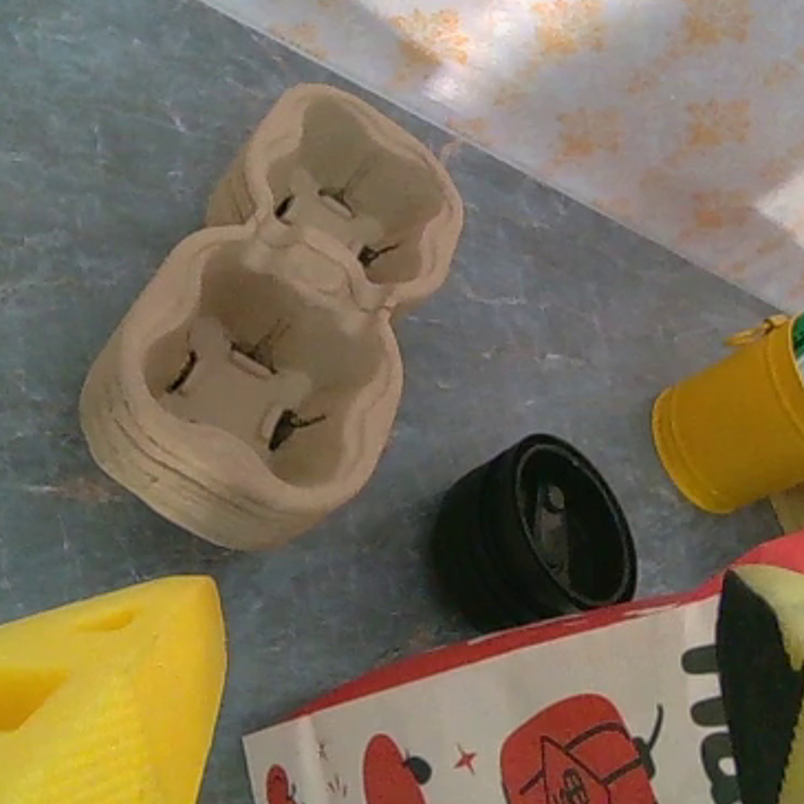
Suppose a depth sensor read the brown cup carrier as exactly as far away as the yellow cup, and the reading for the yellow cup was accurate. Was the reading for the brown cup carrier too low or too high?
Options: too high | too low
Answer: too high
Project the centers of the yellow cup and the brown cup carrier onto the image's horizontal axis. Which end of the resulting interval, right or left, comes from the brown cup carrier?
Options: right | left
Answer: left
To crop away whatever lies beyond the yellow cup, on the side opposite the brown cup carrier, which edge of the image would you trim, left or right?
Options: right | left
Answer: right
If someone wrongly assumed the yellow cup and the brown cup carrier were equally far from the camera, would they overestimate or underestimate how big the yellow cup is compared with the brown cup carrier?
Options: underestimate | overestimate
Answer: underestimate
